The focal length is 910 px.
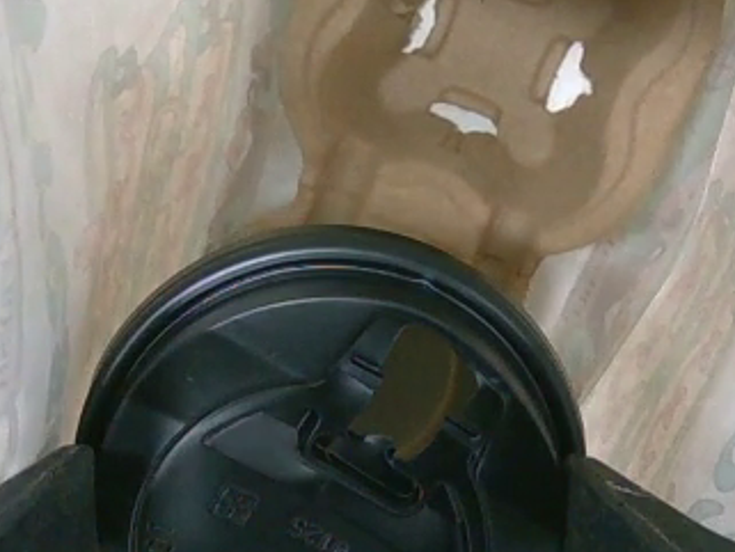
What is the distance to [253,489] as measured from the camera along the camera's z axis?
0.449ft

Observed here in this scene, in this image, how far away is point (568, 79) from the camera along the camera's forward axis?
23.8 centimetres

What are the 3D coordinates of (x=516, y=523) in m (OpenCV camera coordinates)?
(0.023, 0.038, 0.137)

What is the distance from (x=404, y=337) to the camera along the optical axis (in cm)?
13.5

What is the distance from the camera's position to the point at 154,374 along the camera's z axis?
13.4cm

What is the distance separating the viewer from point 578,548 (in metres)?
0.130

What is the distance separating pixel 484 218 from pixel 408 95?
0.123 ft

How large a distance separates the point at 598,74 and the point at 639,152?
0.074 ft

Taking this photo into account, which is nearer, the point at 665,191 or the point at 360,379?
the point at 360,379

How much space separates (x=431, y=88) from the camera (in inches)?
9.39

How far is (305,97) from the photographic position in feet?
0.750

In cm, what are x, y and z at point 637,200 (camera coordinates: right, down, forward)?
(7.0, -1.9, 23.9)

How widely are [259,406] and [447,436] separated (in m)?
0.029

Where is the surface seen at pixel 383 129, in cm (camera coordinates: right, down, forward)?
(0.4, -3.7, 23.6)

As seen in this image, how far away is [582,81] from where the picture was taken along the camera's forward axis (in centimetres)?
23.8

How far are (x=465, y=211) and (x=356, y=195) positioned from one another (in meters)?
0.029

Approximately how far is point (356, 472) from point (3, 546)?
54mm

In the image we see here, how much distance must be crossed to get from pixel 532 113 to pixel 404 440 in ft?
0.426

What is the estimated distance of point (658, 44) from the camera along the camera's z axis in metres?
0.231

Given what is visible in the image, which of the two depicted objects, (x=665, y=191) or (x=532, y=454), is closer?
(x=532, y=454)
